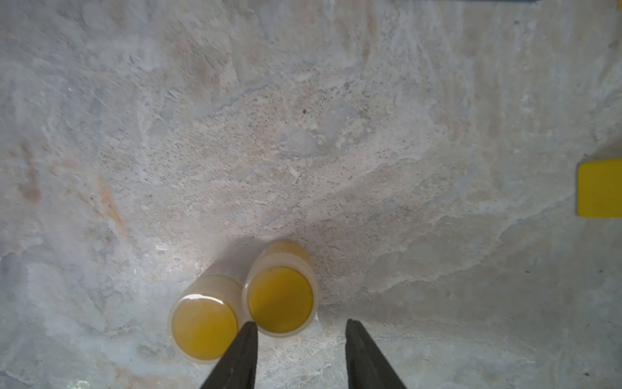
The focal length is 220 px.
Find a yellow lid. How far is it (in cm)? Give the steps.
Pixel: (204, 323)
Edges: (185, 352), (220, 300)
Size in the image = √((220 − 185)² + (352 − 300)²) = 63 px
Actual size ≈ 2.8 cm
Depth = focal length × actual size / size in the image = 220 × 2.8 / 63 = 9.8 cm
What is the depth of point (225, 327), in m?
0.098
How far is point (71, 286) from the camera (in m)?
0.124
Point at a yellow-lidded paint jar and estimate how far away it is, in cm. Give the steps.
Pixel: (279, 293)
Edges: (243, 288), (317, 288)
Size in the image = 317 − 243 = 74 px
Actual size ≈ 3.3 cm
Depth = focal length × actual size / size in the image = 220 × 3.3 / 74 = 9.8 cm
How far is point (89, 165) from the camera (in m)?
0.118
